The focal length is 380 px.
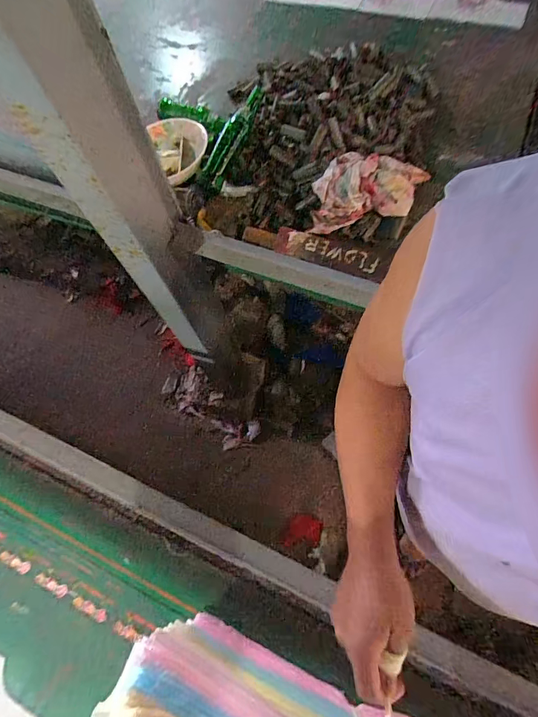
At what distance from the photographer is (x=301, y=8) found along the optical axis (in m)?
1.136

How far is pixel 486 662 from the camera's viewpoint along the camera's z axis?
0.533 m

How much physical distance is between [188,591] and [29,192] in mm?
955

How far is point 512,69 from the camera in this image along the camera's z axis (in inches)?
34.84

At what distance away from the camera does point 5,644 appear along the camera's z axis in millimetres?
577

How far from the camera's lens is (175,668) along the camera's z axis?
1.236ft

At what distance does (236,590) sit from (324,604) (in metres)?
0.139

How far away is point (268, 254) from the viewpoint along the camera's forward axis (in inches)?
29.85

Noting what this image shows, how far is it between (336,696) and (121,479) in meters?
0.458

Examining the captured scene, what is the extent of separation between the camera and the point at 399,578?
1.374ft

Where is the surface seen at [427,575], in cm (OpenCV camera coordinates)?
(24.8, 34.1, 59.0)

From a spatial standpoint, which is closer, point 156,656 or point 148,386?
point 156,656

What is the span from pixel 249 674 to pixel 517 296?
0.503m

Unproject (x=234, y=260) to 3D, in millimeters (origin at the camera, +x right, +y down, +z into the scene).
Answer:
(-72, -205, 785)

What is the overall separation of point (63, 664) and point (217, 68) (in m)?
1.382

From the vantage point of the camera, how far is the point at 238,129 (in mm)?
776

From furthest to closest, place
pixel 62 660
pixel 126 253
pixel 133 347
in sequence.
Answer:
pixel 133 347 → pixel 126 253 → pixel 62 660

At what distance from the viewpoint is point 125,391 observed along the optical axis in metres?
1.702

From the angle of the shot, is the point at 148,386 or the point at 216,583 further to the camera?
the point at 148,386

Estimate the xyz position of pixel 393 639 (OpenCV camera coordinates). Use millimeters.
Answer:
(131, 294, 394)

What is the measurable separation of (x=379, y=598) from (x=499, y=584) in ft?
0.403

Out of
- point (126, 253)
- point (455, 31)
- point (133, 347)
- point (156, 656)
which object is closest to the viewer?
point (156, 656)

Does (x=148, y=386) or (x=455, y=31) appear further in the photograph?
(x=148, y=386)
